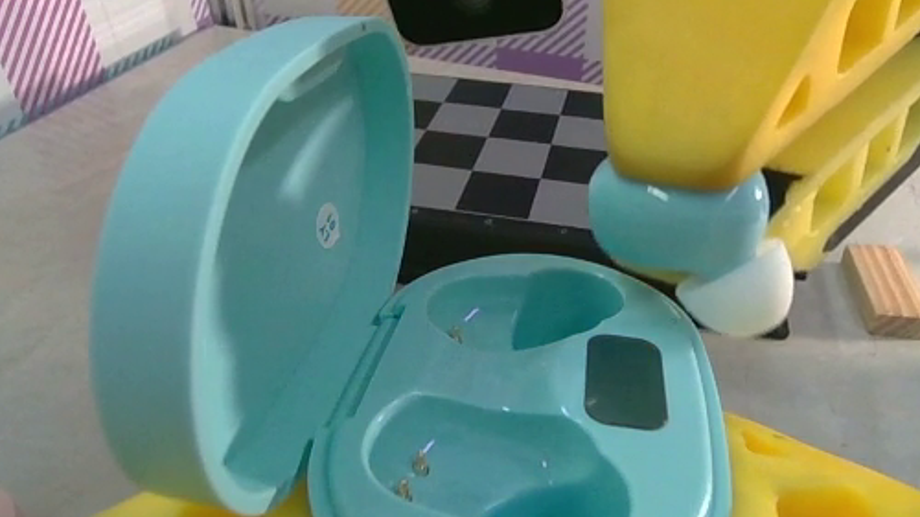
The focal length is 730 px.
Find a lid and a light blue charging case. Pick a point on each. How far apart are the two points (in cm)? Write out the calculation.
Lid: at (249, 258), depth ~ 7.0 cm
Light blue charging case: at (503, 429), depth ~ 7.1 cm
Gap in the image plane ~ 3.0 cm
Depth gap = 7.1 - 7.0 = 0.1 cm
Distance = sqrt(gap in the image plane**2 + depth gap**2) = sqrt(3.0**2 + 0.1**2) = 3.0 cm
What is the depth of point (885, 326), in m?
0.367
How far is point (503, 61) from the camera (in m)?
0.722
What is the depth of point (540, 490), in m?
0.066
